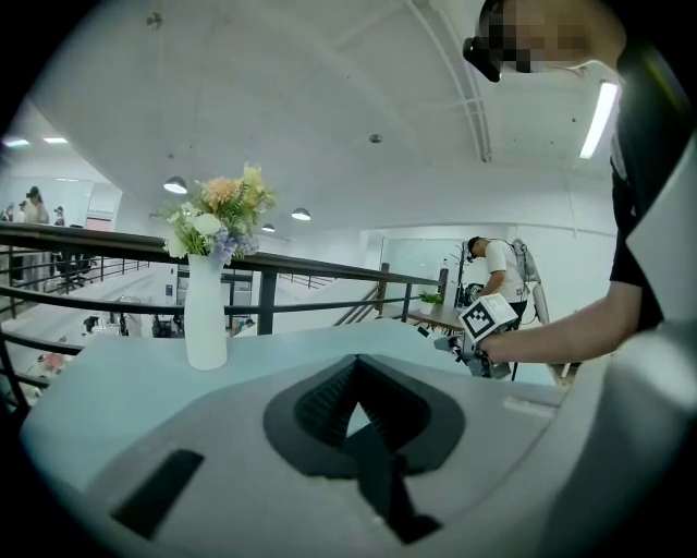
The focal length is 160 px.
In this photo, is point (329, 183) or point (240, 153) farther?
point (329, 183)

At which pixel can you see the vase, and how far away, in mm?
(206,316), 262 mm

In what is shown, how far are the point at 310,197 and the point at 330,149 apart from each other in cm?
195.8

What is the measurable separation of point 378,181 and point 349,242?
5.960 ft

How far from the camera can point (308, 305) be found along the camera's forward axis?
0.83 m

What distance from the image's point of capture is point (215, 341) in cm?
27.4

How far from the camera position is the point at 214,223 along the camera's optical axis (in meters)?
0.22

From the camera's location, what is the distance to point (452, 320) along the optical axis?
3.682ft

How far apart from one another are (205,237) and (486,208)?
359.2 centimetres

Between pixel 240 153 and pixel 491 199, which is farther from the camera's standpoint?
pixel 240 153

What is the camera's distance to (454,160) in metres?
2.69

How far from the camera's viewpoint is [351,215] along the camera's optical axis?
14.151 ft

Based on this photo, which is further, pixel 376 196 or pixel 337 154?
pixel 376 196

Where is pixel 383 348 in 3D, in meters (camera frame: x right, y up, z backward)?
(0.101, -0.247, -0.537)

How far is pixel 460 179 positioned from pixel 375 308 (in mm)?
3317

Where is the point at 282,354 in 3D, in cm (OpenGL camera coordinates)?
(-19.3, -21.1, -39.9)

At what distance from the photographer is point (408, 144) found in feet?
8.62

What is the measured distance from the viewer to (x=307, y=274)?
0.79 meters
